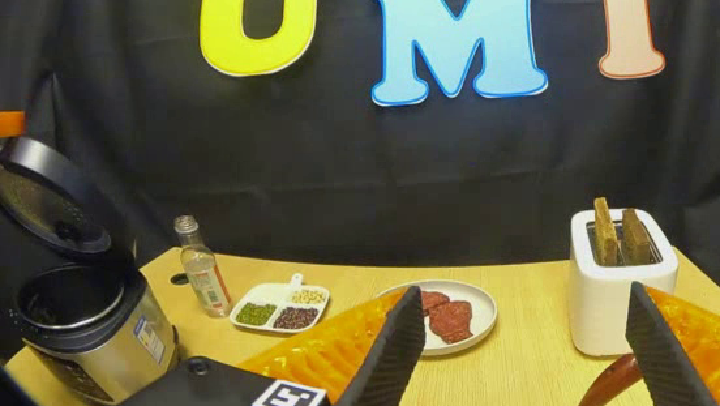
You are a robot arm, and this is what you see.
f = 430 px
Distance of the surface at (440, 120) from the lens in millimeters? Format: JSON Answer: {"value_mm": 857}
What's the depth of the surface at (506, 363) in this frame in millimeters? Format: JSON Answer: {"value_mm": 500}
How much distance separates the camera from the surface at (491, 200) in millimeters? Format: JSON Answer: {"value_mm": 885}
